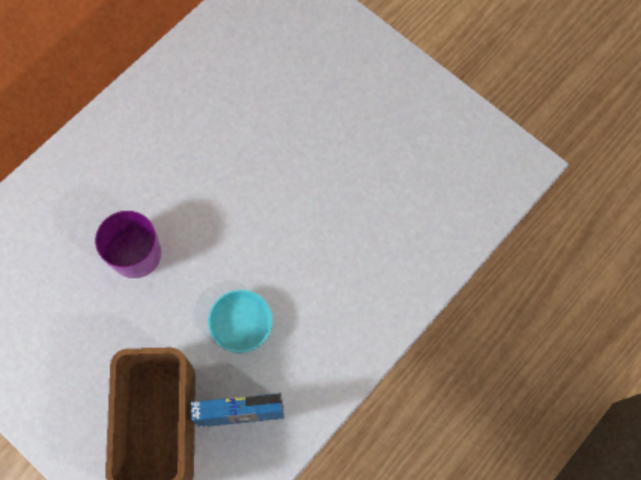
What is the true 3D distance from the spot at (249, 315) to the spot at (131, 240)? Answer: 17.2 cm.
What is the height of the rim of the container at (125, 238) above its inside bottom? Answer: 5.5 cm.
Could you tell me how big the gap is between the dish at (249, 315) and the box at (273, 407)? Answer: 5.8 cm.
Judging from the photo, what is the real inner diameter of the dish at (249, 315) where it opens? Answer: 7.0 cm.
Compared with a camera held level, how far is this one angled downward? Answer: 71 deg.
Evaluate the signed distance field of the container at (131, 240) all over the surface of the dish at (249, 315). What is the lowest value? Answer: 8.6 cm.
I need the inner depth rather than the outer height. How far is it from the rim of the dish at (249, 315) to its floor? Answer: 1.9 cm.
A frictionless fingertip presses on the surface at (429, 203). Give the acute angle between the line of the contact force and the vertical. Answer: 0 deg.
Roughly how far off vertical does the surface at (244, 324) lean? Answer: 90 deg.
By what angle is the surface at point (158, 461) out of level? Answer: 0 deg.
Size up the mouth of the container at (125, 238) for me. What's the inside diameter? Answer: 6.7 cm.
